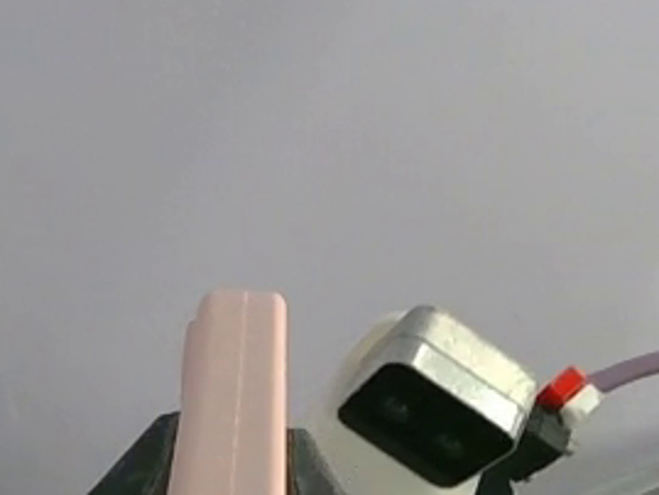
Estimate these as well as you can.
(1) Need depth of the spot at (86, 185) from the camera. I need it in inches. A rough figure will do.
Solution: Approximately 31 inches.
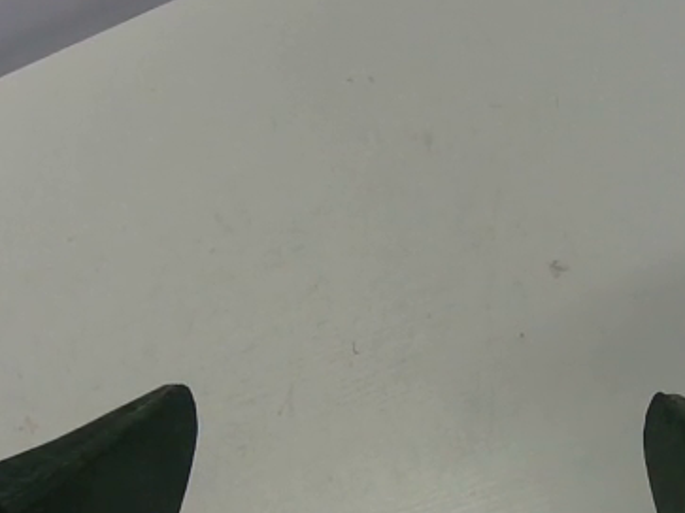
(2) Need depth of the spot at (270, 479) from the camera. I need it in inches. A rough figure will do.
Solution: Approximately 19 inches.
